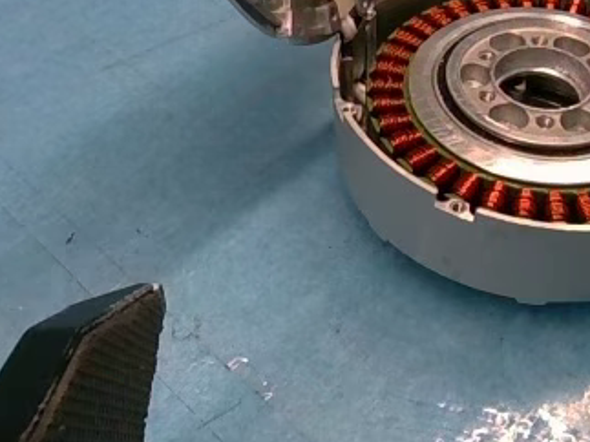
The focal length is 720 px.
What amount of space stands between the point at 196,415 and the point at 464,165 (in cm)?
7.4

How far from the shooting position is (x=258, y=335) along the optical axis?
0.16m

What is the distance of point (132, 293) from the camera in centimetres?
9.8

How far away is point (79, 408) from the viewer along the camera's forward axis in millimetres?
77

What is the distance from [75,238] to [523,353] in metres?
0.10

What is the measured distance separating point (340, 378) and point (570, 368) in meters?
0.05

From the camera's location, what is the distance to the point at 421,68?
0.17 metres

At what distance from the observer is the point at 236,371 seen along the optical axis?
15.1cm

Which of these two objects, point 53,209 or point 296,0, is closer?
point 296,0

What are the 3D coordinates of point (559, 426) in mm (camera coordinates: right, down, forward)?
(52, 40, 139)

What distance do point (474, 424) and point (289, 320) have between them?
4.4 cm

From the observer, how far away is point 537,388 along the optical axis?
5.69 inches

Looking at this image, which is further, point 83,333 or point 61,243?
point 61,243

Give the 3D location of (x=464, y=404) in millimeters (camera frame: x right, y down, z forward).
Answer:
(34, 37, 143)

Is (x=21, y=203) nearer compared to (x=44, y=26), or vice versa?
(x=21, y=203)

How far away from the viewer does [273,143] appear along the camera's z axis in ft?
0.62

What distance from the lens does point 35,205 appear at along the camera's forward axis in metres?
0.18
